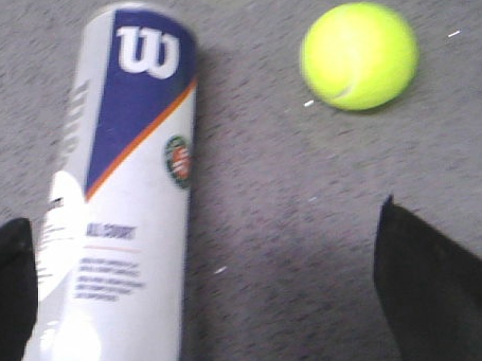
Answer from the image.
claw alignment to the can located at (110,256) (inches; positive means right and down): (-1.7, +3.0)
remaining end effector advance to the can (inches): 4.0
